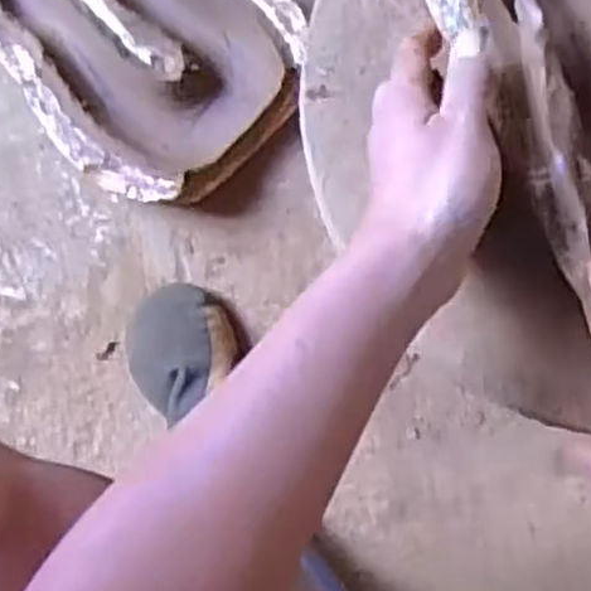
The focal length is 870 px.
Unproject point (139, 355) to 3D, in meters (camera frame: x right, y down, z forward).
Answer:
(-0.138, 0.053, 0.775)

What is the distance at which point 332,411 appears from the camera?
365 millimetres

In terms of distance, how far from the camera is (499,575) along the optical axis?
0.75 m

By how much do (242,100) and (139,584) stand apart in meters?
0.54

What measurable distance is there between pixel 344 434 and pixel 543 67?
21.7 cm

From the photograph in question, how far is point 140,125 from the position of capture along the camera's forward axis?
78.1cm

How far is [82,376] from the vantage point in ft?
2.60

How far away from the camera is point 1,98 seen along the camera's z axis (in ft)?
2.70

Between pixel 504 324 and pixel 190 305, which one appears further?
pixel 190 305

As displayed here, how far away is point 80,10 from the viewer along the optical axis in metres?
0.78

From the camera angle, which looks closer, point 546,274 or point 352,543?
point 546,274

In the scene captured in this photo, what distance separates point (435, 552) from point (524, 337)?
32.8 centimetres

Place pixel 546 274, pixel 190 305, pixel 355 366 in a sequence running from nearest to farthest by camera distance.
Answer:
1. pixel 355 366
2. pixel 546 274
3. pixel 190 305

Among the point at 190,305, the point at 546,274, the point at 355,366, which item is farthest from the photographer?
the point at 190,305

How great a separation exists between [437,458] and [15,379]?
384 mm

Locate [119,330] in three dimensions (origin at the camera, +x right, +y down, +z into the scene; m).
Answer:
(-0.160, 0.032, 0.796)

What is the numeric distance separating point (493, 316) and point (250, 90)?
37.7 centimetres

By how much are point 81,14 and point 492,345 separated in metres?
0.50

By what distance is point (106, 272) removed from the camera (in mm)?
803

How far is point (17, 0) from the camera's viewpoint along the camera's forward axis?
790 mm

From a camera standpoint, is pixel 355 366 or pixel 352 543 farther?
pixel 352 543

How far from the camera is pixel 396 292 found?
0.38 metres

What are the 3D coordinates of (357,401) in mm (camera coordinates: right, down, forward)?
(27, 45, 375)
